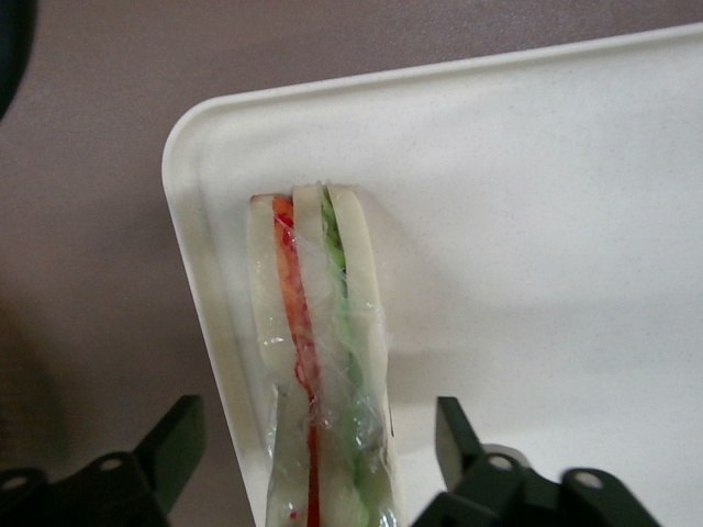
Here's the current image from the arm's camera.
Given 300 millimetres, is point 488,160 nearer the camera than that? yes
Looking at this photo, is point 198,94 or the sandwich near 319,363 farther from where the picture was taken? point 198,94
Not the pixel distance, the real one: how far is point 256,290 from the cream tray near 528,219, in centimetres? 12.0 centimetres
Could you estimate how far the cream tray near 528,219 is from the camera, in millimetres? 186 millimetres
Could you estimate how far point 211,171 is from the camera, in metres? 0.192 metres
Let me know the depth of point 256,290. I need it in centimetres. 16.3 centimetres
